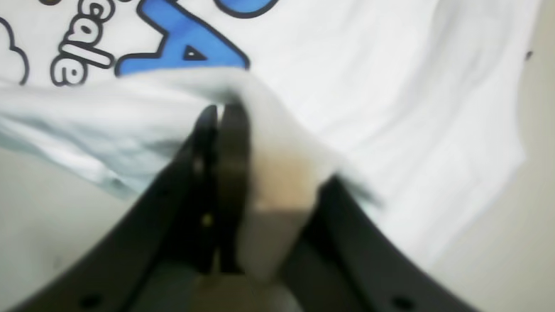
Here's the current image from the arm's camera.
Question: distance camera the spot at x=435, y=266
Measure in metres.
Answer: 0.224

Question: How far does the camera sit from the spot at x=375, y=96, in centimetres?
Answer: 22.9

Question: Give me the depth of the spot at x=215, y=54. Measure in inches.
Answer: 9.1

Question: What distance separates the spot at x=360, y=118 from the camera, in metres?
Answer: 0.228

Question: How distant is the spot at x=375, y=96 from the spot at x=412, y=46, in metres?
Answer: 0.035

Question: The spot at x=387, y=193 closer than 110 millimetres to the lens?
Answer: no

